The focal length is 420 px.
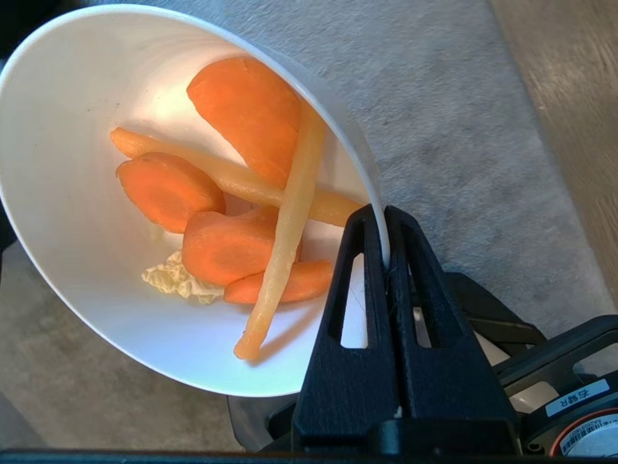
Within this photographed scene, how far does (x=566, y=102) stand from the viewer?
0.61 m

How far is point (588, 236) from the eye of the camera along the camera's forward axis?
68.9cm

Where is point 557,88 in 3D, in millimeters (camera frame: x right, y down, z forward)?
(390, -226, 612)

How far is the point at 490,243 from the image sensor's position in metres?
0.75

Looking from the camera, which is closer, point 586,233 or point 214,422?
point 586,233

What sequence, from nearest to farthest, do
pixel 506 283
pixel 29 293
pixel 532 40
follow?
pixel 532 40 → pixel 506 283 → pixel 29 293

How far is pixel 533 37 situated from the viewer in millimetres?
595

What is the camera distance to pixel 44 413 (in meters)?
1.18

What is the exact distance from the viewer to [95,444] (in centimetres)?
115.0

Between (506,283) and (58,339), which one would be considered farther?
(58,339)

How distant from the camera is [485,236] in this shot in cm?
74.3

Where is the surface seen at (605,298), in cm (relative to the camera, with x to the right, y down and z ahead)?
(55.0, 12.4, 71.2)

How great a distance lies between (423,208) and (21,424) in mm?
1249

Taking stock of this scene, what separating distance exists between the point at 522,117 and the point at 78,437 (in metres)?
1.35

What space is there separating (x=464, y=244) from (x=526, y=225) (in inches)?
4.53

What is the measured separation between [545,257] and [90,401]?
3.768ft

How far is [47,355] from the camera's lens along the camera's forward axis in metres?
1.09

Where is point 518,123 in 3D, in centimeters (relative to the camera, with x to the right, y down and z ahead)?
(34.8, -18.0, 65.4)

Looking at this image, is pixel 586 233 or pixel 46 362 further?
pixel 46 362

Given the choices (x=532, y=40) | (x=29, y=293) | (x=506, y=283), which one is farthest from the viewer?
(x=29, y=293)

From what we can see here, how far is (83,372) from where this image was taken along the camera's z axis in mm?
1088

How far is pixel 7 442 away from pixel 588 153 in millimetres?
1613

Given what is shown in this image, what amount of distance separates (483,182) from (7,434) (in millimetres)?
1439
